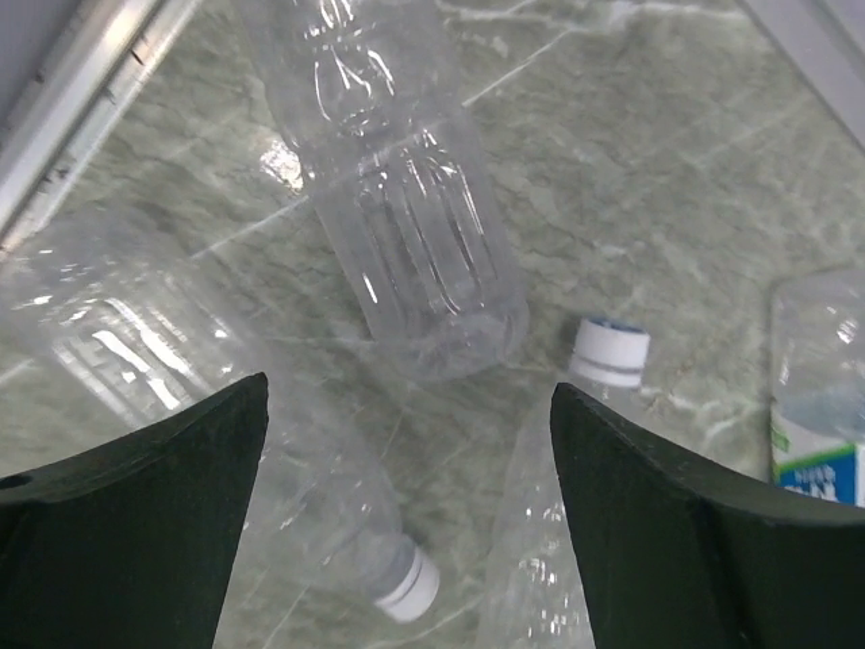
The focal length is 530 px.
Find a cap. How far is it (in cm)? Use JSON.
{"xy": [611, 348], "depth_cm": 22.0}
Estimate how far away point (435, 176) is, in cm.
23.4
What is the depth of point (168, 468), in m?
0.092
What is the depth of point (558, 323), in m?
0.260
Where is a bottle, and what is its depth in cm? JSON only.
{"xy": [358, 73], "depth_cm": 21.9}
